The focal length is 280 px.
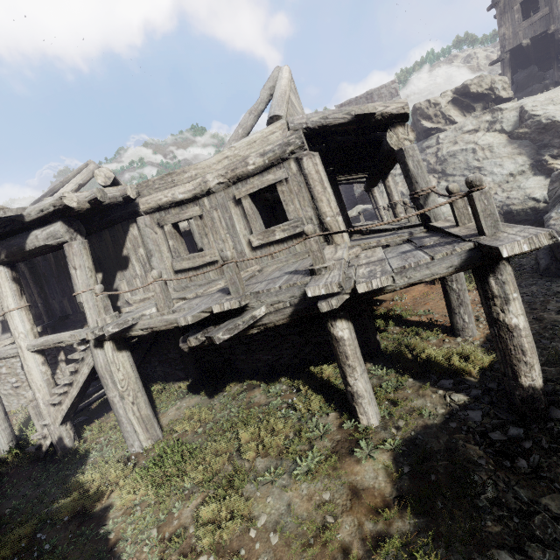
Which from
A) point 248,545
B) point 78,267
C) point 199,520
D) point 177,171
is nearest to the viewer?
point 248,545

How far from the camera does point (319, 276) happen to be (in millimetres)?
4238

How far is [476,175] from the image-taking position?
3.53 metres

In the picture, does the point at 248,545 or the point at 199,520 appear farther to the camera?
the point at 199,520

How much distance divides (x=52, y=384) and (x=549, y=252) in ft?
42.8

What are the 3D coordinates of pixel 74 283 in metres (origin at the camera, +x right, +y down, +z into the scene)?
(-4.15, 0.08, 5.67)

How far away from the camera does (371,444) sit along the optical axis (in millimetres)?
4156

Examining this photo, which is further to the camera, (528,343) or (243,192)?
(243,192)

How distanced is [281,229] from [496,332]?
441 cm

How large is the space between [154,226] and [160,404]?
489 centimetres

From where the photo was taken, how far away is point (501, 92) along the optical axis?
1340cm

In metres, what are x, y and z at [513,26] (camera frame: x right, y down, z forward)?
(12.69, -13.79, 15.24)

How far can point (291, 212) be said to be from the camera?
6441 millimetres

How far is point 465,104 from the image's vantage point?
1440 cm

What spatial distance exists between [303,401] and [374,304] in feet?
16.2

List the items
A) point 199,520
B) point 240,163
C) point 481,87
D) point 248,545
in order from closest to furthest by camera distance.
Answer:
point 248,545, point 199,520, point 240,163, point 481,87

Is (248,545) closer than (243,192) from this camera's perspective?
Yes

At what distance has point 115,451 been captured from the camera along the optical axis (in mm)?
6301

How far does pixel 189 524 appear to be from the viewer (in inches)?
152

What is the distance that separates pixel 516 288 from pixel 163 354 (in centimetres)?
815

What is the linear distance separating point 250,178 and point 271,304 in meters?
3.58

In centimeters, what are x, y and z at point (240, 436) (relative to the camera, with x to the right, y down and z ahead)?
(-77, 302, 541)

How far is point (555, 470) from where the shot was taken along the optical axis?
10.2 feet
